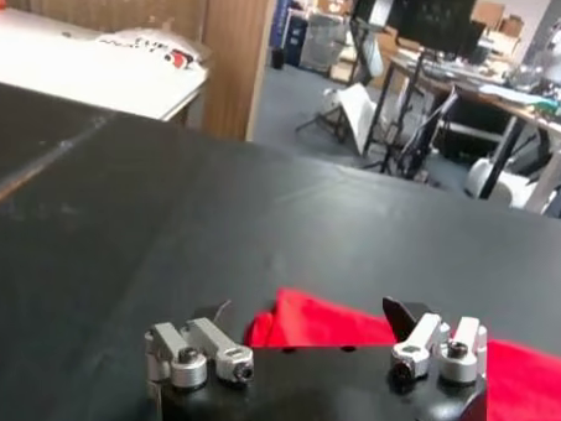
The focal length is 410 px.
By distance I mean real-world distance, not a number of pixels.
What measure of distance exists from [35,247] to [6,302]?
0.060 m

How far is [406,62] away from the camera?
296.9cm

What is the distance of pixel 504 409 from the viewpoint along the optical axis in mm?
250

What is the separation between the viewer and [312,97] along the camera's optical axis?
4.703 m

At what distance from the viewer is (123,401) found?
221 mm

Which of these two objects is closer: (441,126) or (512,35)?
(441,126)

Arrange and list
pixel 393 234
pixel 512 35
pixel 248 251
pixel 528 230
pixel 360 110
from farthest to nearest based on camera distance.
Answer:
pixel 512 35
pixel 360 110
pixel 528 230
pixel 393 234
pixel 248 251

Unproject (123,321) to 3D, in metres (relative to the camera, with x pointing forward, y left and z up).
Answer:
(0.269, 0.103, -0.072)

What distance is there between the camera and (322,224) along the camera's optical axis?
43.8cm

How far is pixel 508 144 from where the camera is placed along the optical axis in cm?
227.2

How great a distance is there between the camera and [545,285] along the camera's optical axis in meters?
0.434

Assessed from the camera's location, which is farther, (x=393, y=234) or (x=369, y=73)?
(x=369, y=73)

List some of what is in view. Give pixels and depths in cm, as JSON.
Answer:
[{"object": "red T-shirt", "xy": [554, 386], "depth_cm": 27.3}]

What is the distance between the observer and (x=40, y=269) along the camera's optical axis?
11.49 inches

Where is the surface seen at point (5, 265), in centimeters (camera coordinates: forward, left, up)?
(28.7, 19.1, -3.8)

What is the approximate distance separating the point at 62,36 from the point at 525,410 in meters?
1.092

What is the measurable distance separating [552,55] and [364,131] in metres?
1.351

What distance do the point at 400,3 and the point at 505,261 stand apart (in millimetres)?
2795
